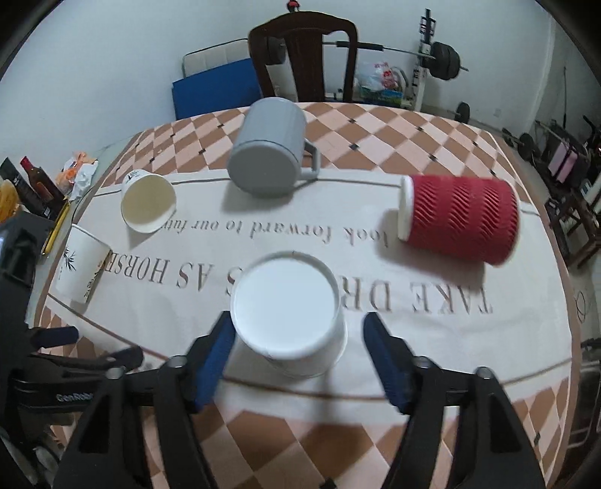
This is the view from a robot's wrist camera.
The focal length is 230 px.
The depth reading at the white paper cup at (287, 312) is 9.6 cm.
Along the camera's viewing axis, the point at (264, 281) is 10.3 cm out.
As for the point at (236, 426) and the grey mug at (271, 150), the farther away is the grey mug at (271, 150).
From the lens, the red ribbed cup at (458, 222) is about 12.8 cm away.
